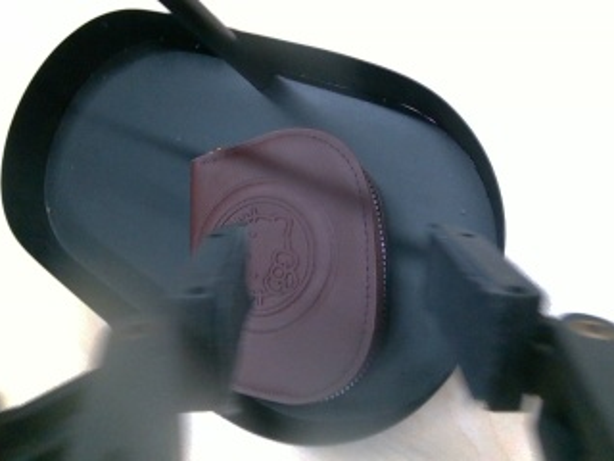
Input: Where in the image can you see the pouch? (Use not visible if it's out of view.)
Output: [296, 260]
